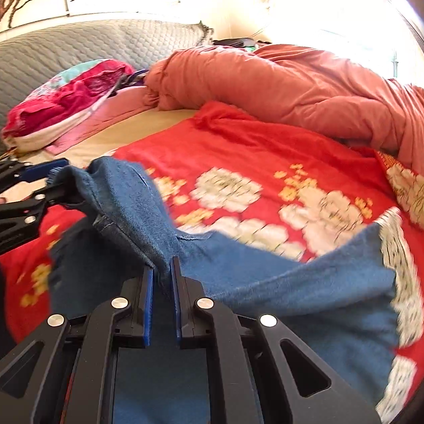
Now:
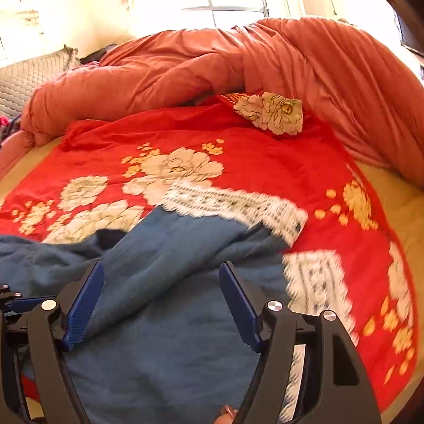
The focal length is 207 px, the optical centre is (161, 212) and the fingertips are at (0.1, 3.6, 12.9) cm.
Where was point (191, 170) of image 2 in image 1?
[348, 226]
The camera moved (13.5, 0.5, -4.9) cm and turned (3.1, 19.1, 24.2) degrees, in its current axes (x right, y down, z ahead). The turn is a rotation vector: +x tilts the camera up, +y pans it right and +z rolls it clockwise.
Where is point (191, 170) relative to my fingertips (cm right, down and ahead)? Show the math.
Same point in image 1: (348, 226)
Lens distortion: too large to triangulate
Estimated depth ≈ 34.9 cm
Right of the camera ≈ 5.1 cm
Down from the camera ≈ -7.3 cm
From the fingertips = (right, down, depth) − fingertips = (5.1, -7.3, 34.9) − (0.1, 3.6, 12.9) = (5.0, -10.9, 22.0) cm
If I closed now, would that point be between the fingertips? no
